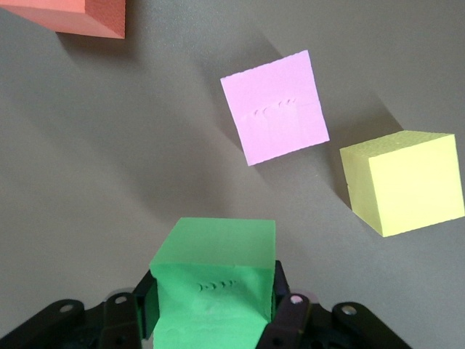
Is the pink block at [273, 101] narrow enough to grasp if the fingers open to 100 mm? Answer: yes
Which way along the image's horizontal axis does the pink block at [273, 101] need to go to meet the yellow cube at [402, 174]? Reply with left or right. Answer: right
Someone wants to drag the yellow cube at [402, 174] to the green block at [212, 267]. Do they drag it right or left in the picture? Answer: left
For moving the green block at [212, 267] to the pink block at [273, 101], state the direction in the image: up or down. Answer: up
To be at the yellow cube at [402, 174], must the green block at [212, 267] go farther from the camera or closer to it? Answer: farther
